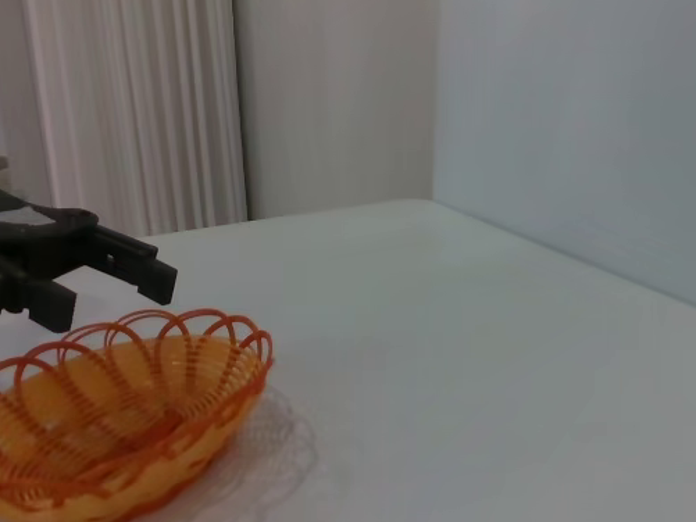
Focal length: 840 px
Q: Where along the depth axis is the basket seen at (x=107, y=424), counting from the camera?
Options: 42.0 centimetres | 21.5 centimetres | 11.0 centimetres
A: 42.0 centimetres
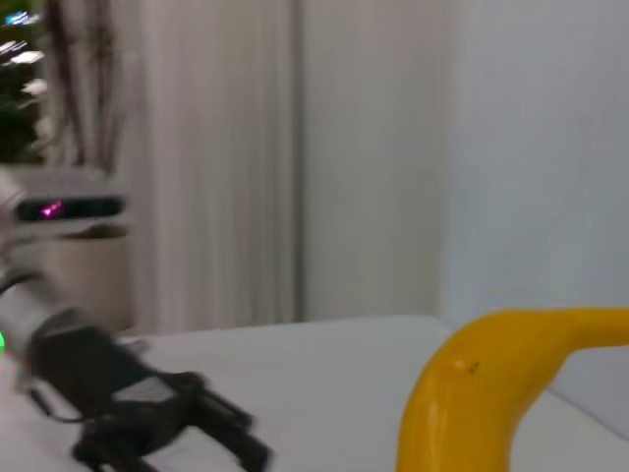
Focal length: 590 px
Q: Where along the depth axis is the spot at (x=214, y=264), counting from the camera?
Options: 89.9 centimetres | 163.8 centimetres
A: 163.8 centimetres
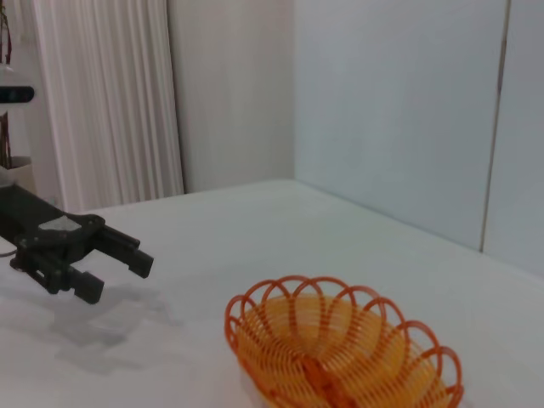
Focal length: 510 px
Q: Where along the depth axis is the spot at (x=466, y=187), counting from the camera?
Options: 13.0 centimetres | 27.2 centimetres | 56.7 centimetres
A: 56.7 centimetres
